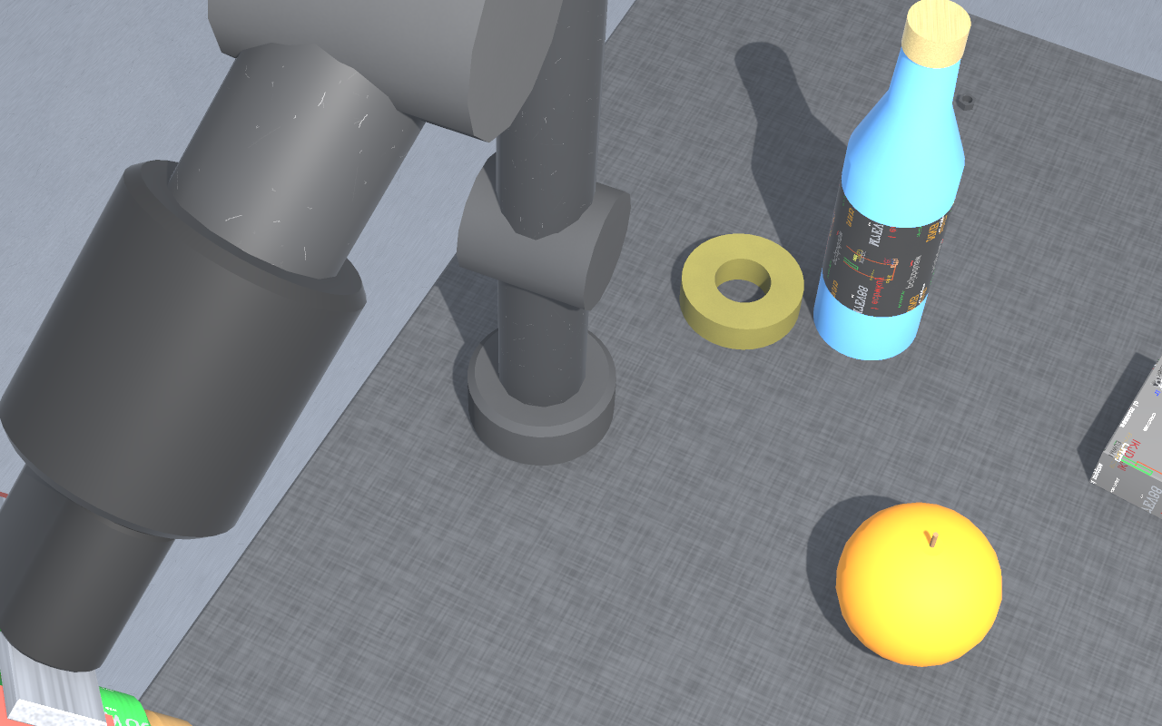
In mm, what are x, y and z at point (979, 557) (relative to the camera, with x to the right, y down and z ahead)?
(192, 94, 903)

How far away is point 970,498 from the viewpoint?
3.295 feet

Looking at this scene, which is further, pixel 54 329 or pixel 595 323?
pixel 595 323

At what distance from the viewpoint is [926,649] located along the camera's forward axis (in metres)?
0.900

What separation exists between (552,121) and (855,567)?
0.267 metres

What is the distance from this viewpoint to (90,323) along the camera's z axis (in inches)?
17.36

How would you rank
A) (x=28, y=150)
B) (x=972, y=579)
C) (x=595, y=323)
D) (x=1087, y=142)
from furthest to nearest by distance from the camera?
(x=28, y=150)
(x=1087, y=142)
(x=595, y=323)
(x=972, y=579)

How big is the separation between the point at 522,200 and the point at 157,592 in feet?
3.811

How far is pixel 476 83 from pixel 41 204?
189.0cm

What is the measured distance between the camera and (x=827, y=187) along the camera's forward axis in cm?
113.3

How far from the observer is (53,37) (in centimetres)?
237.0

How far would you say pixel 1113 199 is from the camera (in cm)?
113.3

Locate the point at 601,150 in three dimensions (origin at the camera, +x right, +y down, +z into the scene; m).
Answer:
(0.012, -0.130, 1.145)

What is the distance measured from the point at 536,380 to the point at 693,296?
129 millimetres

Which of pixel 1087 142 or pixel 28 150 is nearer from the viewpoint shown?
pixel 1087 142

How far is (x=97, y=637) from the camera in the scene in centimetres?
46.3

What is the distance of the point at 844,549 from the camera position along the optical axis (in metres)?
0.931

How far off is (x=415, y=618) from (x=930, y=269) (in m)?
0.330

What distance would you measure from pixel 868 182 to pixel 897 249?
0.046 meters

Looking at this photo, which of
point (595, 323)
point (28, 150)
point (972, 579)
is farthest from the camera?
point (28, 150)

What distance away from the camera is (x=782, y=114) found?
1.167 m

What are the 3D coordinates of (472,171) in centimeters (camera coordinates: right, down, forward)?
(-13.0, -23.0, 225.7)

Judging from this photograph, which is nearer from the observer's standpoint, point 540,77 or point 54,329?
point 54,329
